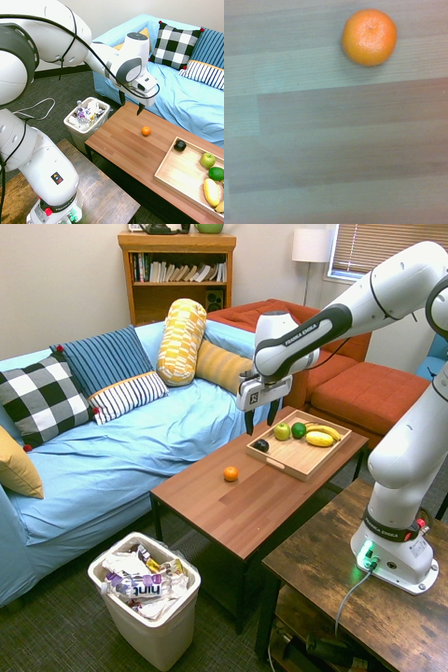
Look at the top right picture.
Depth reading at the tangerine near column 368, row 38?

The distance between the camera and the tangerine near column 368, row 38 comes out to 401 millimetres.

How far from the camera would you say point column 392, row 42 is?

The camera is separated from point column 392, row 42 by 410 millimetres.

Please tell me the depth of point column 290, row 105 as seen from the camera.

The scene depth at point column 290, row 105 is 435 millimetres.

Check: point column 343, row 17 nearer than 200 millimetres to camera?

no

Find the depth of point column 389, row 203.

Point column 389, row 203 lies at roughly 437 millimetres from the camera.

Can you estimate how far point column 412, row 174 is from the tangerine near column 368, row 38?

The estimated distance from point column 412, row 174 to the tangerine near column 368, row 38 is 148 millimetres.

